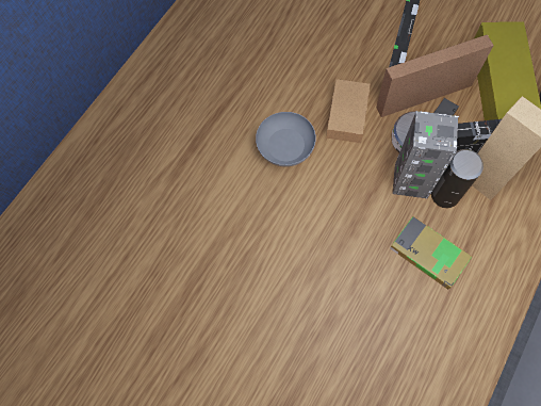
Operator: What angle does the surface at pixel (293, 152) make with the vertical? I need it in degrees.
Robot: 88 deg
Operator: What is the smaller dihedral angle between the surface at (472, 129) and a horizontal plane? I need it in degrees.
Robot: 1 deg
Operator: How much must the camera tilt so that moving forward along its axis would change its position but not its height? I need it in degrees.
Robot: 68 deg
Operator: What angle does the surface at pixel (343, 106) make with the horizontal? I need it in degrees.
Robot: 0 deg
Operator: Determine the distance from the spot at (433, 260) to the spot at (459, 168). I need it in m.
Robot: 0.165 metres
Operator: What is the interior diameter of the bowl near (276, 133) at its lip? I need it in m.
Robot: 0.108 metres
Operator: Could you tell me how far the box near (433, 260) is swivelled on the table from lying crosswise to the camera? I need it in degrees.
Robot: 39 deg
